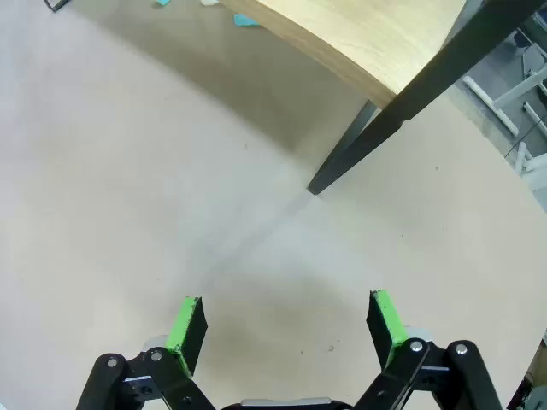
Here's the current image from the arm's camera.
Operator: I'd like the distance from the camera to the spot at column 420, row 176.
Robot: 11.4 inches.
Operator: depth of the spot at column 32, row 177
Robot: 9.4 inches.
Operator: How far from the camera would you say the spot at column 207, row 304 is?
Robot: 9.7 inches.
